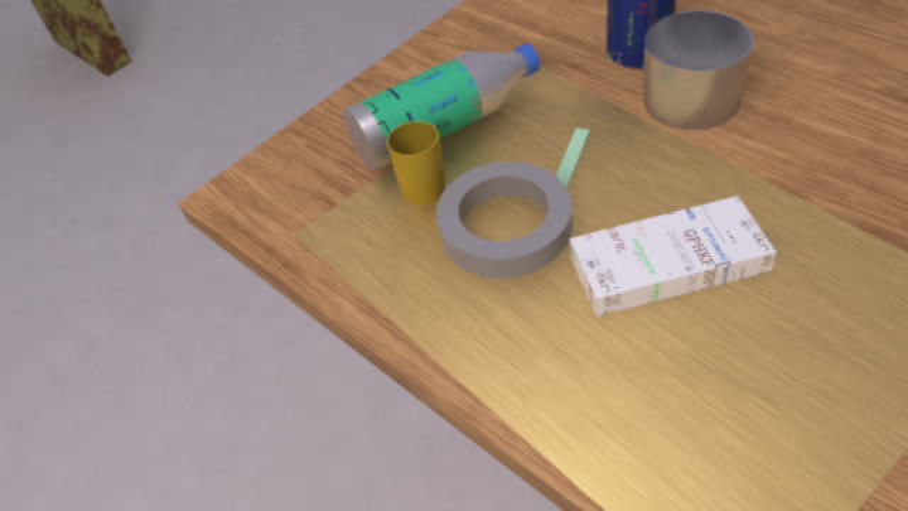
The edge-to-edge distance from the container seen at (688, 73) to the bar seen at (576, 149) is 2.4in.
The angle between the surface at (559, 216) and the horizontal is 1°.
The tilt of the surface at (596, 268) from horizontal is 0°.
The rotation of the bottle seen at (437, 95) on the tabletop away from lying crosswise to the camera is 31°.
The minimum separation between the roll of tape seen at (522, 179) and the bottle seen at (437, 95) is 2.4in.
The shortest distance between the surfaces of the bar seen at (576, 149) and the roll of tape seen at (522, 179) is 0.2in.
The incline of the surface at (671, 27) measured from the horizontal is 90°.
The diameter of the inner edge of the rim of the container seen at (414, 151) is 1.7in.
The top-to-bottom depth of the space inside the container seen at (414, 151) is 2.4in.
